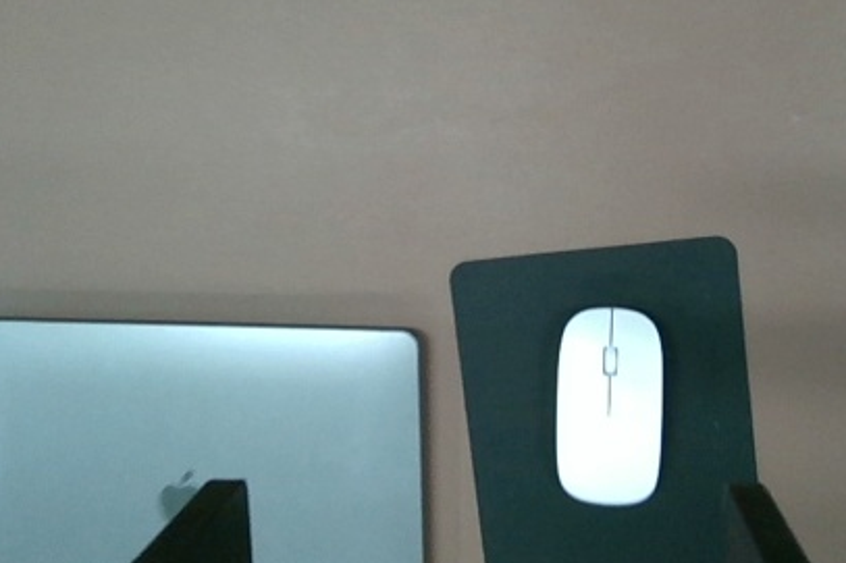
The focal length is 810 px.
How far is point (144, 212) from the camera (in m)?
0.49
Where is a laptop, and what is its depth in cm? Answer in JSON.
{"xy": [88, 424], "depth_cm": 49.4}
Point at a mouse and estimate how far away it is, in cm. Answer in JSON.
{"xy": [610, 352], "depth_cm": 44.2}
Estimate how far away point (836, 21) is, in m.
0.43
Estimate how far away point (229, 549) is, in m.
0.14
